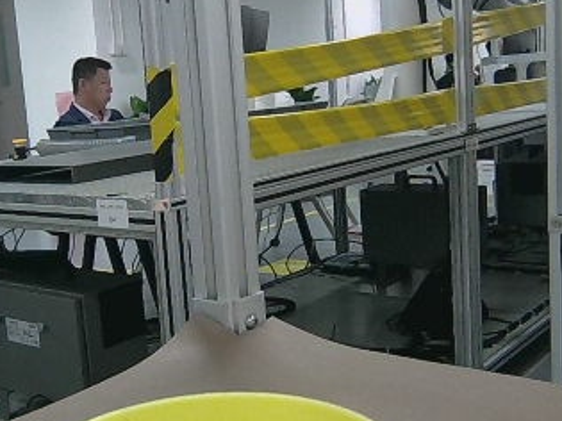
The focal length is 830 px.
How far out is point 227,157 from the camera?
476 millimetres

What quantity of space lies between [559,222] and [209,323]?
0.62 m

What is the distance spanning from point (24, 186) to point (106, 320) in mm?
451

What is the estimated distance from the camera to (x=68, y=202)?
1513 mm

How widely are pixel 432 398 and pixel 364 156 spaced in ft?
4.58

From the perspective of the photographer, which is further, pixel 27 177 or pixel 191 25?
pixel 27 177

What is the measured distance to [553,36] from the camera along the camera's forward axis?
0.97 meters

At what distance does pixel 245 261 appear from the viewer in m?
0.49

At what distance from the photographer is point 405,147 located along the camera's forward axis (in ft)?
6.50

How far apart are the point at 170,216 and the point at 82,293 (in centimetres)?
67.1

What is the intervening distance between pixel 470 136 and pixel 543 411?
6.394 ft

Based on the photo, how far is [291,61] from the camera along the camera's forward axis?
5.517 ft

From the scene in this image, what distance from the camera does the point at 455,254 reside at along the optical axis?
2.35 meters

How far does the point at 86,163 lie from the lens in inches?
68.75

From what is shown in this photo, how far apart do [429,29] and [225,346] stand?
5.954 feet

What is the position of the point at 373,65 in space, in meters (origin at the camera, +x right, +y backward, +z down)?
(0.212, -1.937, -0.336)

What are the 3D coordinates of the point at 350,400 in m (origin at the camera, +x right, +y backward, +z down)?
(0.034, -0.415, 0.094)

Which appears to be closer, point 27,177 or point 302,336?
point 302,336

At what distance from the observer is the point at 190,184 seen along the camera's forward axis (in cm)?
48.9

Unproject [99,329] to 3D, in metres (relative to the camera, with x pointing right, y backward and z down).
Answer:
(-0.438, -1.965, 0.286)
